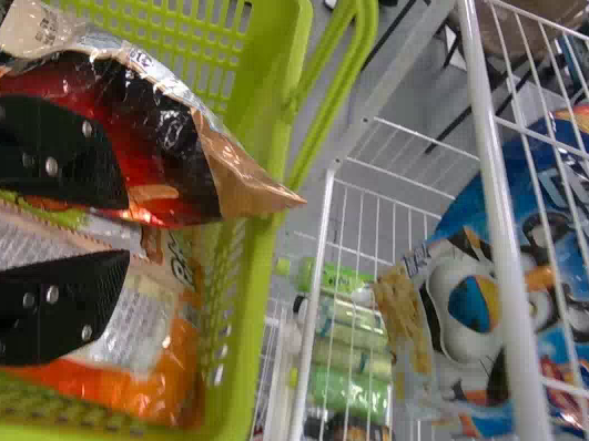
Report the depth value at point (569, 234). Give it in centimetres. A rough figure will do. It's about 36 cm away.
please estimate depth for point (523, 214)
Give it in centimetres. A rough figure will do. Its depth is about 39 cm.
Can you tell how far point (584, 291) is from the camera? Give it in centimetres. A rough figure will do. 34 cm from the camera.
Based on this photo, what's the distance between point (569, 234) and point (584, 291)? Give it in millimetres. Straight line: 49 mm.
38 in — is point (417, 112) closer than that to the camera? No
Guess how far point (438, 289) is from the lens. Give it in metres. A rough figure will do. The depth is 0.43 m.
